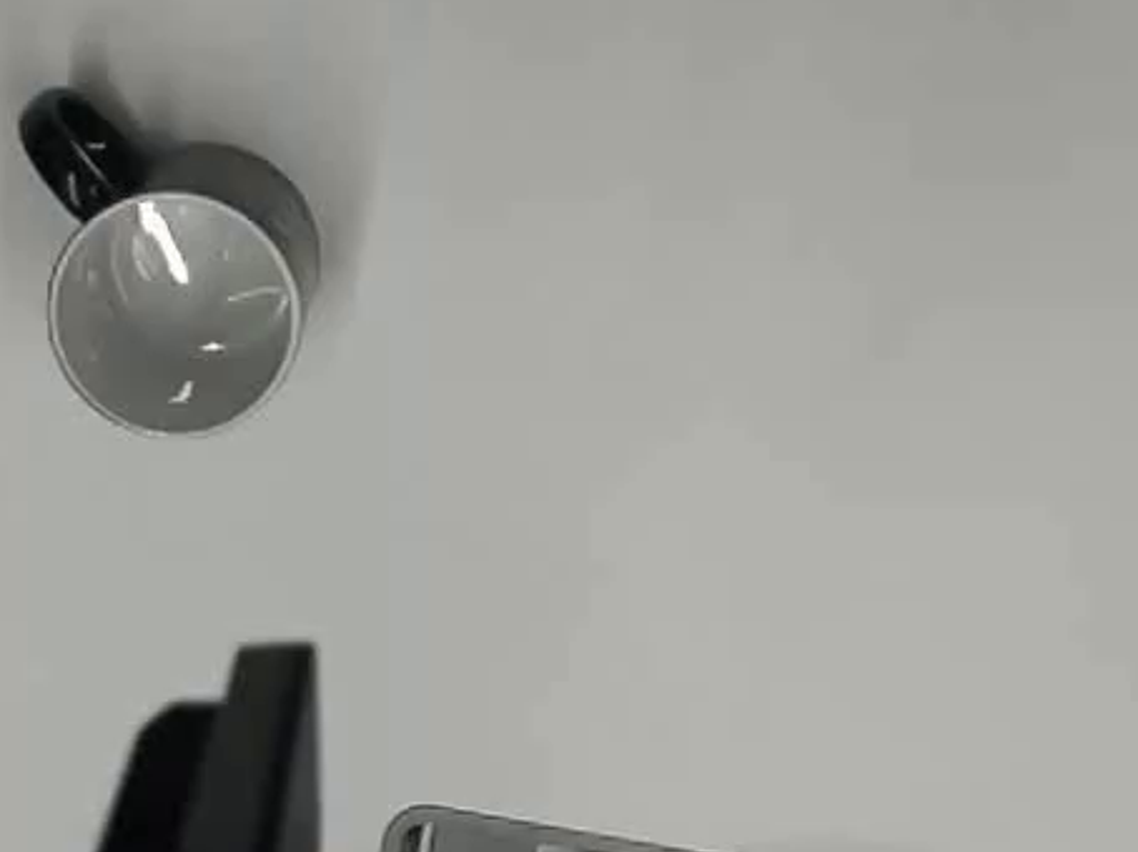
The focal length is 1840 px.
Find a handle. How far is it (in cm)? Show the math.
Location: (83, 154)
Edges: (28, 104), (123, 200)
Size in pixels = √((123 − 28)² + (200 − 104)²) = 135 px
Actual size ≈ 4.3 cm
Distance = focal length × actual size ÷ size in pixels = 1840 × 4.3 ÷ 135 = 58.6 cm
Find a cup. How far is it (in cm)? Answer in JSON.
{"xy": [196, 246], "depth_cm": 61.9}
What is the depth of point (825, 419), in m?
0.70
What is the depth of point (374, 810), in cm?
75.9
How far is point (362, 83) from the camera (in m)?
0.66
